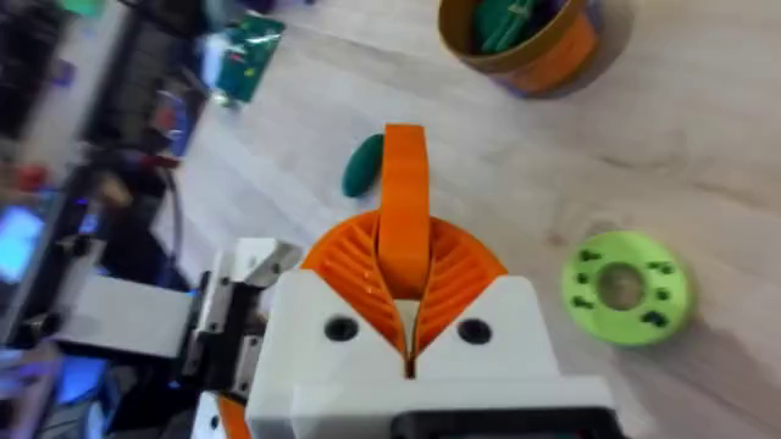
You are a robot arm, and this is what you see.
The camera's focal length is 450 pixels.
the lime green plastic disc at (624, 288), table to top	24 millimeters.
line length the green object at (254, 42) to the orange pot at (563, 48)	679 millimeters.
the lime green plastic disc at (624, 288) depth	360 millimeters.
